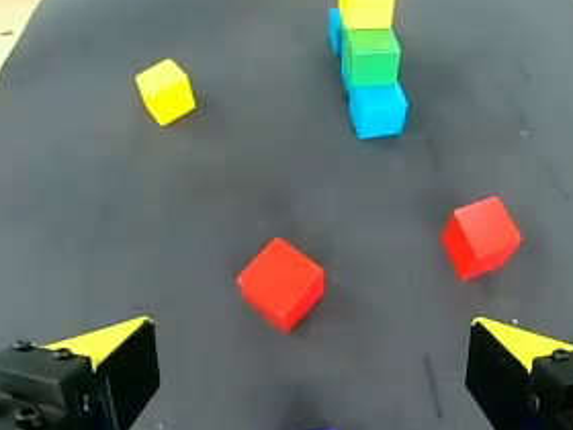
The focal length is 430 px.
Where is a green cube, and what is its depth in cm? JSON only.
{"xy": [371, 50], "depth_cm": 25.6}
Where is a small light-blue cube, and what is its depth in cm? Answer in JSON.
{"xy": [377, 105], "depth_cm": 27.0}
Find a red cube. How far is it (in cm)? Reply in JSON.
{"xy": [281, 281], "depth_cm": 19.8}
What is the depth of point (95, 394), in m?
0.069
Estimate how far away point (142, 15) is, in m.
0.385
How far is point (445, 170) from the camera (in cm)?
27.6
